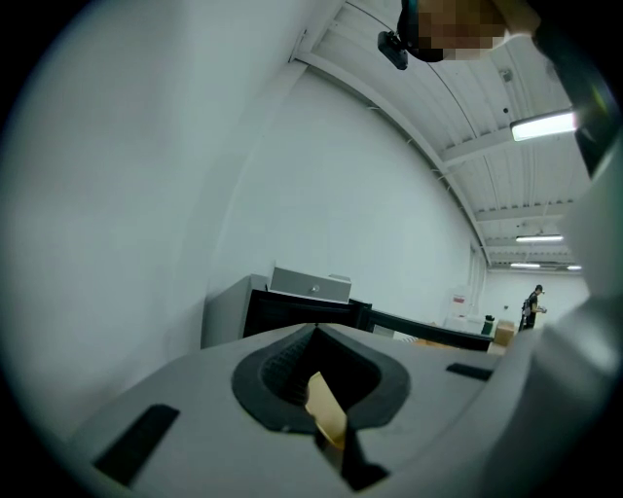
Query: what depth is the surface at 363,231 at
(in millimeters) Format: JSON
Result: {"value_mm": 931}
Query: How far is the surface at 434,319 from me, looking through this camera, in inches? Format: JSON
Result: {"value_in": 55}
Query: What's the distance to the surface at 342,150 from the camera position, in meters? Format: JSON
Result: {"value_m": 0.89}
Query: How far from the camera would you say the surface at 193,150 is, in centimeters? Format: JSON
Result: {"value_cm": 48}
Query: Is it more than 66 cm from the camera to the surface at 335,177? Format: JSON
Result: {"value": true}
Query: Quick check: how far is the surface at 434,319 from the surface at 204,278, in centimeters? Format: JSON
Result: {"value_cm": 227}
